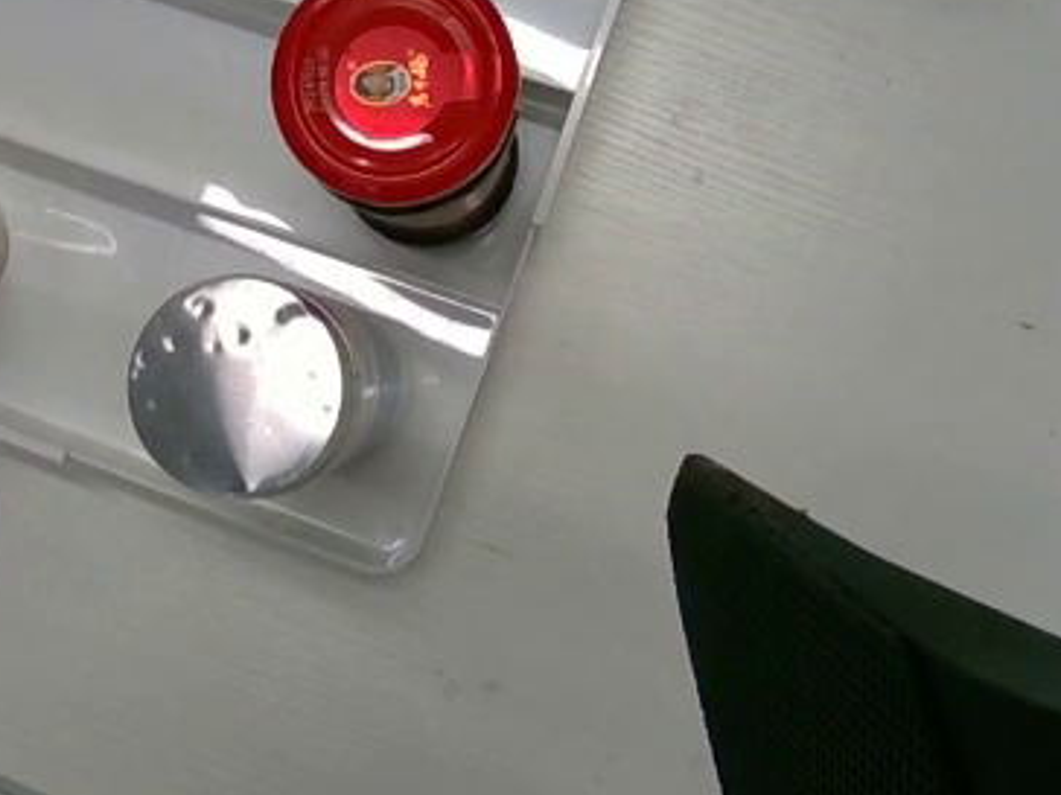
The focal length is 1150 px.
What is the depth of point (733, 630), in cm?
12.3
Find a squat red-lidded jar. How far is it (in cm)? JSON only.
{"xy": [394, 80], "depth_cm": 30.1}
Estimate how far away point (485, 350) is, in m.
0.431
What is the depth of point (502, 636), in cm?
43.1
